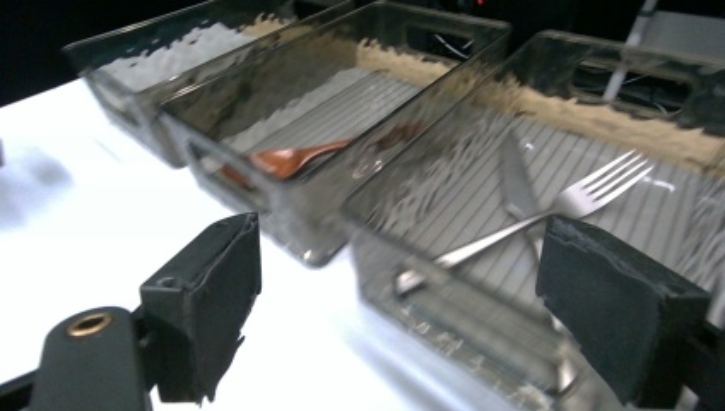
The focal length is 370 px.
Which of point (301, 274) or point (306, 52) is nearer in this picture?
point (301, 274)

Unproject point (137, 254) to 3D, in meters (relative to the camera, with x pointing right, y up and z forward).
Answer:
(-0.164, -0.036, 0.270)

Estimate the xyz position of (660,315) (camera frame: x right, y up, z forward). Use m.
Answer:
(0.049, -0.018, 0.061)

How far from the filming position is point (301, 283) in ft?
0.787

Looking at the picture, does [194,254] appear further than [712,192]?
No

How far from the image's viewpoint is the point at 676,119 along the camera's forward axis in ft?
0.936

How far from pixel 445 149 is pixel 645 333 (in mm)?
203

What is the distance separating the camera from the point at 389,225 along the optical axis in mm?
235

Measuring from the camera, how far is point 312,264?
0.245 metres

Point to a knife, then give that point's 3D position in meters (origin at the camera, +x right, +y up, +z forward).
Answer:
(515, 184), at (0.117, 0.016, 0.284)

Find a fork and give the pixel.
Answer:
(548, 213)

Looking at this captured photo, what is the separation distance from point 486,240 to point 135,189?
0.292 m

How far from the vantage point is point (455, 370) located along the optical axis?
0.641ft

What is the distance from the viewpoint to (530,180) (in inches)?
11.51

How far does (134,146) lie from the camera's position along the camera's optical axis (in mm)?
369

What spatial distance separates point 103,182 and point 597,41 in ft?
1.430

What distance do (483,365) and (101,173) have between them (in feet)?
1.175

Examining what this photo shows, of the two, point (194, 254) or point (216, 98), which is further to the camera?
point (216, 98)

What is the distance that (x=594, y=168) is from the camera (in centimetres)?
29.9
